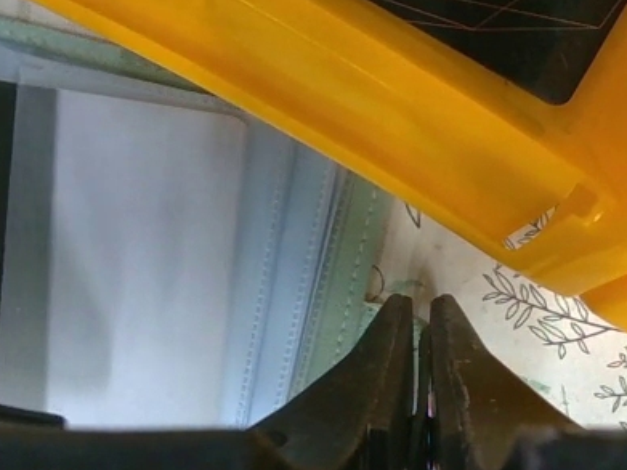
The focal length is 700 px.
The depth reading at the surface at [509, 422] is 7.9 cm.
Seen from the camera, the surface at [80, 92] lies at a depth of 14.7 cm.
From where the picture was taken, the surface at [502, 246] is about 11.4 cm away.
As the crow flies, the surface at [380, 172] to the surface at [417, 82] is 1.9 cm.
